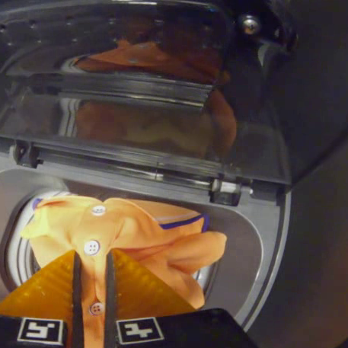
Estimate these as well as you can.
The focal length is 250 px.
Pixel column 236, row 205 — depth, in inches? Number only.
9.1
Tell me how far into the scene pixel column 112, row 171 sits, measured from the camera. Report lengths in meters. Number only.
0.232
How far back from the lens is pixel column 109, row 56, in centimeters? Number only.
11.0
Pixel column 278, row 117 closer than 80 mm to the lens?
No.
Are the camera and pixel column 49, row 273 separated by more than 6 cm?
Yes.
